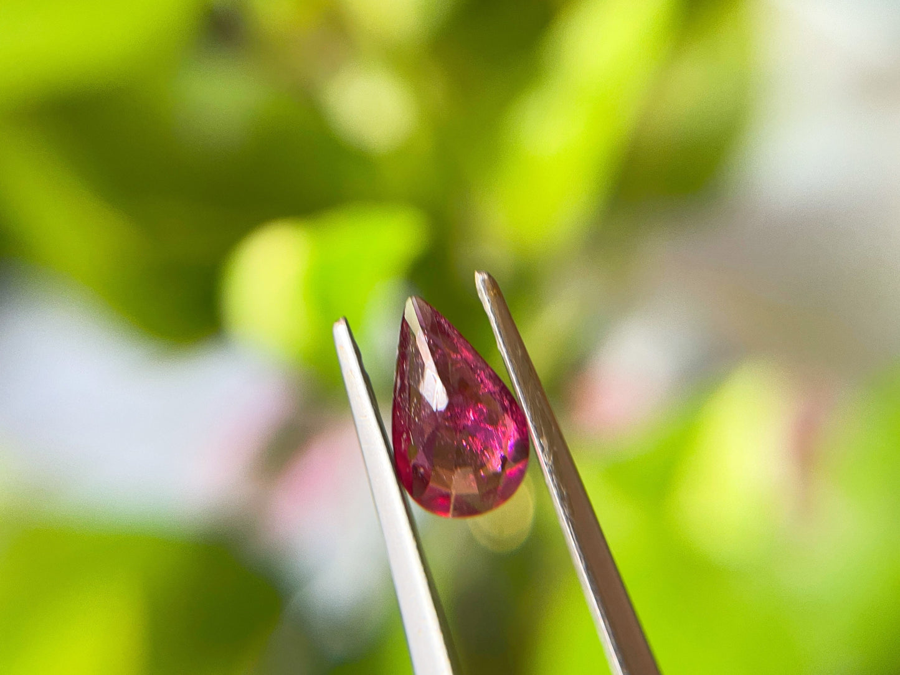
Is the green leaf at (321, 280) small enough across to fit a 0.94 cm opening? Reply YES or NO. Answer: NO
Need depth of the green leaf at (321, 280) from the camera. Answer: about 11.3 cm
